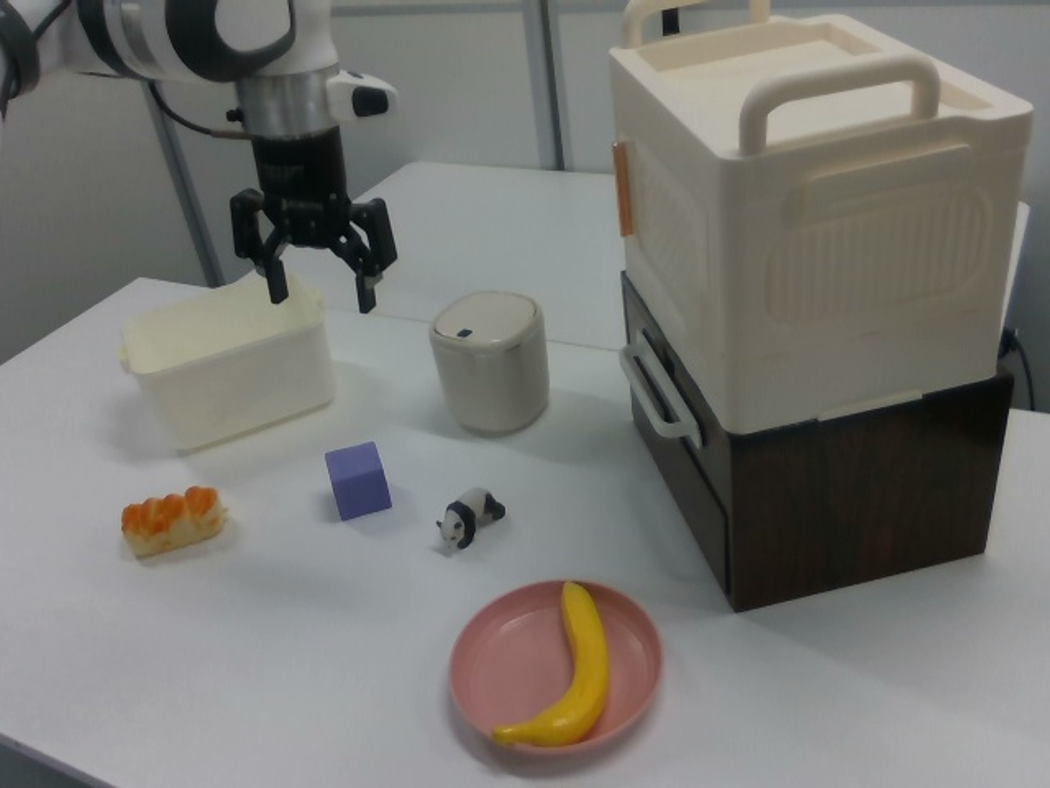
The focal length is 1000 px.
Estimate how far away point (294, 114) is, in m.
0.80
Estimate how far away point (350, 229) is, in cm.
89.7
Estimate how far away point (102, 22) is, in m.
0.71
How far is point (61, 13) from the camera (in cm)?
72.5
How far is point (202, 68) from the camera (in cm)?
71.1
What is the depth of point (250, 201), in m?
0.90
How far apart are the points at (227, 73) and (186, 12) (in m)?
0.05
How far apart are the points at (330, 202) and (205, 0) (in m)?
0.21
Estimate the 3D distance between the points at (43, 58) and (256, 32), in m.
0.15
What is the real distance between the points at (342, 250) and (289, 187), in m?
0.07
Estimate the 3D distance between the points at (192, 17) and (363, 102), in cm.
17.7
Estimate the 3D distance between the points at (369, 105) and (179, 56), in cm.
17.9
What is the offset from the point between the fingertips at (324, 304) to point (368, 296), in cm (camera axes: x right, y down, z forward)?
4.6, -0.5, -2.8
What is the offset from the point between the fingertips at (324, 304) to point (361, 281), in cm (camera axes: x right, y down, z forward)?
4.2, -1.7, -3.8
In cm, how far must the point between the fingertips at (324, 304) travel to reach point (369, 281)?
6.4
